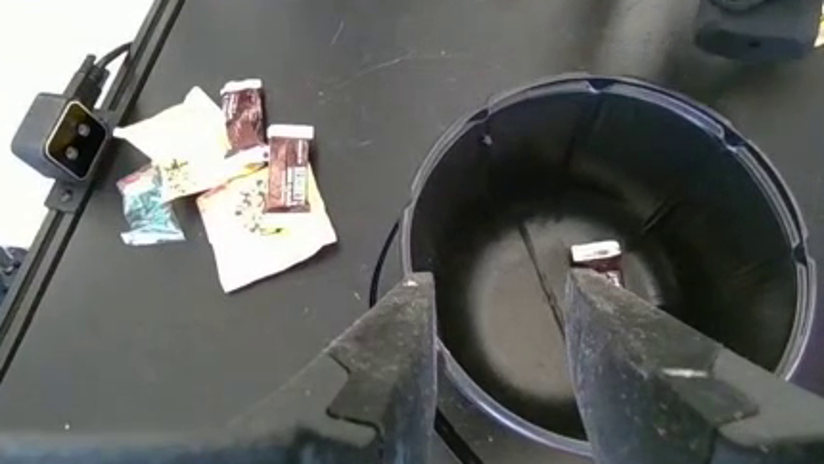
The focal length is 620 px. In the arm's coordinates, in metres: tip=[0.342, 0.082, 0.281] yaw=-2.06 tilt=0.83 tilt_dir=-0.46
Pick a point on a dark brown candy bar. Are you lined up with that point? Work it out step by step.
Dark brown candy bar: pixel (292, 137)
Spot straight below the gripper: (469, 451)
Offset right in the image ~ -0.118 m
Offset up in the image ~ 0.197 m
Image right, in the arm's axes = (cos(yaw), sin(yaw)) = (cos(-2.06), sin(-2.06)) = (-0.470, -0.883)
Image up, in the arm's axes = (-sin(yaw), cos(yaw)) = (0.883, -0.470)
Move = offset right * image right + offset up * image up = -0.118 * (-0.470, -0.883) + 0.197 * (0.883, -0.470) = (0.229, 0.012) m
Target = tip + move = (0.342, 0.082) + (0.229, 0.012) = (0.571, 0.094) m
Distance to move = sqrt(0.229**2 + 0.012**2) = 0.229 m
Lined up (within 0.02 m)? 0.229 >= 0.02, so no
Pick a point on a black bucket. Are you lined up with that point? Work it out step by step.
Black bucket: pixel (589, 160)
Spot straight below the gripper: (469, 451)
Offset right in the image ~ 0.072 m
Offset up in the image ~ 0.156 m
Image right, in the arm's axes = (cos(yaw), sin(yaw)) = (cos(-2.06), sin(-2.06)) = (-0.470, -0.883)
Image up, in the arm's axes = (-sin(yaw), cos(yaw)) = (0.883, -0.470)
Move = offset right * image right + offset up * image up = 0.072 * (-0.470, -0.883) + 0.156 * (0.883, -0.470) = (0.104, -0.137) m
Target = tip + move = (0.342, 0.082) + (0.104, -0.137) = (0.446, -0.055) m
Distance to move = sqrt(0.104**2 + (-0.137)**2) = 0.172 m
Lined up (within 0.02 m)? 0.172 >= 0.02, so no
